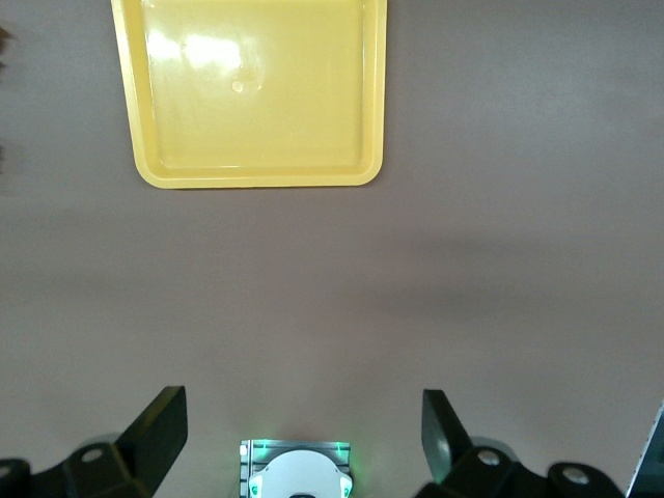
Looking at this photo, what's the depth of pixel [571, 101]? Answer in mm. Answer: approx. 568 mm
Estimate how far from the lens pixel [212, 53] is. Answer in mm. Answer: approx. 524 mm
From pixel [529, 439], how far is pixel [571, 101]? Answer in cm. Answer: approx. 59.5 cm
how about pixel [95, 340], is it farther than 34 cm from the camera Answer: yes
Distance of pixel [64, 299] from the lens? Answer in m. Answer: approx. 0.612 m
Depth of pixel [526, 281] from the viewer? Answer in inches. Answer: approx. 25.5 in
